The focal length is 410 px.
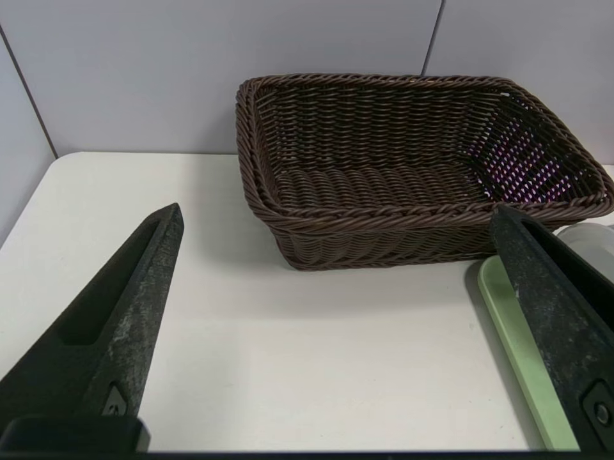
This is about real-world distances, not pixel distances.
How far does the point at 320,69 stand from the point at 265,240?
0.608ft

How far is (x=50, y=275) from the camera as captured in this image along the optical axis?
0.352 m

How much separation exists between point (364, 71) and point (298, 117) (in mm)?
84

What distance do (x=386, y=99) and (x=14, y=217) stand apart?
1.285 feet

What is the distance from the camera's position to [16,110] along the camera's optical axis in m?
0.397

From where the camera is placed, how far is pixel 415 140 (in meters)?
0.464

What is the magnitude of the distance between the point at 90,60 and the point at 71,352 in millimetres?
415

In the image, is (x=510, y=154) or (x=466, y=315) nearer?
(x=466, y=315)

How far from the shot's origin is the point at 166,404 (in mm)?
287

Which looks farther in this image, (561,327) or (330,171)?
(330,171)

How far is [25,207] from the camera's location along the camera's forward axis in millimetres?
404

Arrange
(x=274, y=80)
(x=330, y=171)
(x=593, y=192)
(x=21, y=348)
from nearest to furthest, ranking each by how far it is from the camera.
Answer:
1. (x=21, y=348)
2. (x=593, y=192)
3. (x=274, y=80)
4. (x=330, y=171)

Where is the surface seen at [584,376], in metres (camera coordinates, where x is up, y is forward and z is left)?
(-0.029, 0.081, -0.054)

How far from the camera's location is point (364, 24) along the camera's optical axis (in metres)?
0.395

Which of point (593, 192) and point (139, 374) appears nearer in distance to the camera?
point (139, 374)

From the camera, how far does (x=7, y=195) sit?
0.386 metres

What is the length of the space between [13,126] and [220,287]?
262mm

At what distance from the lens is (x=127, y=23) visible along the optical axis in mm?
376

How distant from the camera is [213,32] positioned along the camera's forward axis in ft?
1.277

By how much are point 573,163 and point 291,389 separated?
306mm

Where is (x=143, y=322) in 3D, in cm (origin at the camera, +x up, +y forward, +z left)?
(-2.0, 8.8, 3.5)

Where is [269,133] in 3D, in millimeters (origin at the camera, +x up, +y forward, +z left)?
(100, 423, 39)

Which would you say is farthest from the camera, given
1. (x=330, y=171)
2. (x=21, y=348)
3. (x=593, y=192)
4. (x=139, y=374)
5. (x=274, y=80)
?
(x=330, y=171)
